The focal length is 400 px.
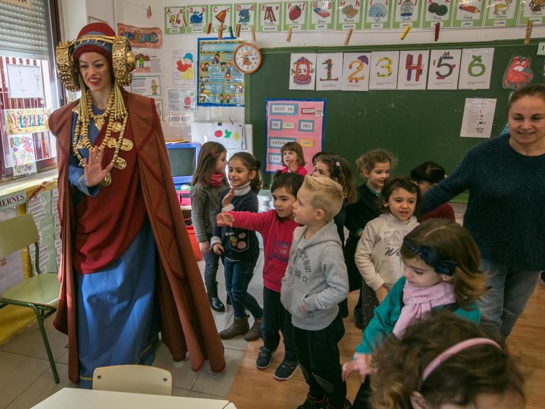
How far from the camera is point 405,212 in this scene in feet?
6.38

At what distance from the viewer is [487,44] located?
10.7ft

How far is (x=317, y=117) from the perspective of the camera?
12.1 feet

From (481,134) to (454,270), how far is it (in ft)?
8.81

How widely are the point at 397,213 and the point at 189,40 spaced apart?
289 centimetres

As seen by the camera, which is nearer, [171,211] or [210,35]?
[171,211]

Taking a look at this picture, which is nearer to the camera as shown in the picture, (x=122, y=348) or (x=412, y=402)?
(x=412, y=402)

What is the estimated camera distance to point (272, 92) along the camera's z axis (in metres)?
3.75

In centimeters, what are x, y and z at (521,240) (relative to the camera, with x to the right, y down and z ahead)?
(105, 15, 170)

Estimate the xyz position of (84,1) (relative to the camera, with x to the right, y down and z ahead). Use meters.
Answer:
(-1.44, -1.56, 3.04)

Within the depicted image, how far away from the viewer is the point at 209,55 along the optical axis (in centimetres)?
383

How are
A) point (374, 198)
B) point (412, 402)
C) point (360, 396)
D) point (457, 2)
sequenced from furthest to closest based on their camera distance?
point (457, 2), point (374, 198), point (360, 396), point (412, 402)

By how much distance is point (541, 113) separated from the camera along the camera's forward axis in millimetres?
1553

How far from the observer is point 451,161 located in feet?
11.6

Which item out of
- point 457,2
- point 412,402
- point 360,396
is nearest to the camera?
point 412,402

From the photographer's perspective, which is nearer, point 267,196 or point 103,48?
point 103,48

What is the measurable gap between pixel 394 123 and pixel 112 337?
9.26 ft

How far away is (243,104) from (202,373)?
252 cm

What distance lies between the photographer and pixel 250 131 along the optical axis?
3.88m

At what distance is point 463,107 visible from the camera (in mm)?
3403

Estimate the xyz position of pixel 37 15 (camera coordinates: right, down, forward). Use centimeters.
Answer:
(-173, -139, 291)

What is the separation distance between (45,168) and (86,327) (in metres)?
1.60

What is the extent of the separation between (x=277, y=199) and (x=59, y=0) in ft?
8.26
